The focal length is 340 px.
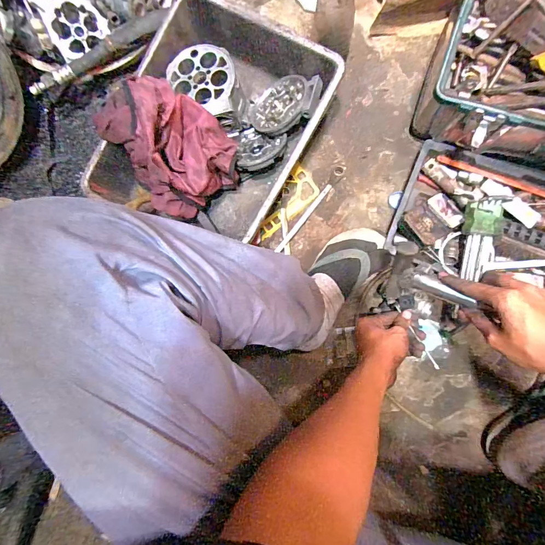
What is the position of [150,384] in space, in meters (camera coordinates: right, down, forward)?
(-0.084, 0.077, 0.234)

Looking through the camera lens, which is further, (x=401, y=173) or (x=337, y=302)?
(x=401, y=173)

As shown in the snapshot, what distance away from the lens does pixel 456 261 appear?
0.598 m

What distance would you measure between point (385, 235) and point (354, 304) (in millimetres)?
140

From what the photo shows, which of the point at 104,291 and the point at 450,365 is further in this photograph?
the point at 450,365

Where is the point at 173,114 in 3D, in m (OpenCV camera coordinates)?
(-0.151, -0.242, 0.519)

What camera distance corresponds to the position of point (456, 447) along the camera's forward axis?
1.983ft

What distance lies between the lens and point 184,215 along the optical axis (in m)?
0.593

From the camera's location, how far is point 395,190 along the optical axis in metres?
0.626

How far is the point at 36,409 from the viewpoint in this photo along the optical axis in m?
0.215

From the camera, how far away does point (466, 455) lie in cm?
59.8

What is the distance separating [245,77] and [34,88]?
1.237ft

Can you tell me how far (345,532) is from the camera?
26.5 cm

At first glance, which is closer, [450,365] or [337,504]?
[337,504]

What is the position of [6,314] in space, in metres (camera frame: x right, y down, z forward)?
(-0.156, 0.025, 0.199)

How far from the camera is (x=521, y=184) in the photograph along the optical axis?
0.575 meters

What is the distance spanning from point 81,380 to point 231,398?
0.120m

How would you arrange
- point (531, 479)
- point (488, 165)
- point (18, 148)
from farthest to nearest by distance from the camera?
1. point (18, 148)
2. point (488, 165)
3. point (531, 479)

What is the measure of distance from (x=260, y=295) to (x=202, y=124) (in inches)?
12.07

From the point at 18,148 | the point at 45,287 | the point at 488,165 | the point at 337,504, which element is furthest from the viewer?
the point at 18,148

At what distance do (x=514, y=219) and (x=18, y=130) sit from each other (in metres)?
0.905

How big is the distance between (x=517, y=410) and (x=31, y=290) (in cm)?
70.6

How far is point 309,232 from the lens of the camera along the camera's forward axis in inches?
25.64
